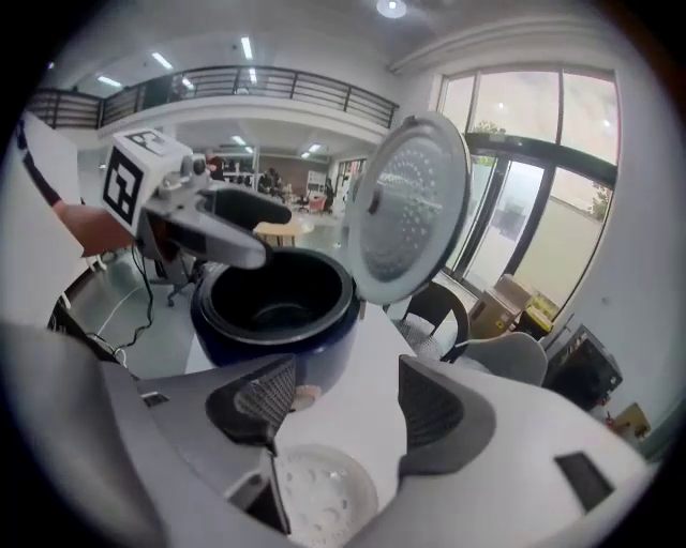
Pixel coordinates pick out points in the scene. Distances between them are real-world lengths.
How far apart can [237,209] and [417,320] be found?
1.301 meters

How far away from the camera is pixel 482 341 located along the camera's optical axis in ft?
2.290

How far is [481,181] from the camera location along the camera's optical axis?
243.5cm

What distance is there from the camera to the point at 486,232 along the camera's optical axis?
8.388 ft

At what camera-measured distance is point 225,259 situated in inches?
5.12

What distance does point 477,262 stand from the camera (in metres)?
2.789

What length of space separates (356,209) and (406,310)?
1.043 metres

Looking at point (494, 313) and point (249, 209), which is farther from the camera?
point (494, 313)

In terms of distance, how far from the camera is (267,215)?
0.210 m

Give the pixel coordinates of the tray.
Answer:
[321,499]

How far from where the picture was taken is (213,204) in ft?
0.543

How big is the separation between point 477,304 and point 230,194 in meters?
2.760

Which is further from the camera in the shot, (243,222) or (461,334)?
(461,334)

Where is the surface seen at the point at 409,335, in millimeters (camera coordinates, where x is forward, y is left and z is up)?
(1084, -463, -414)

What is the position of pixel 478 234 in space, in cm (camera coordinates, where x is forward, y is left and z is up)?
(271.2, -271.0, 87.2)

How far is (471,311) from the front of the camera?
6.681 ft

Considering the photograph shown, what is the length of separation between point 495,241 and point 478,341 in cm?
289.1
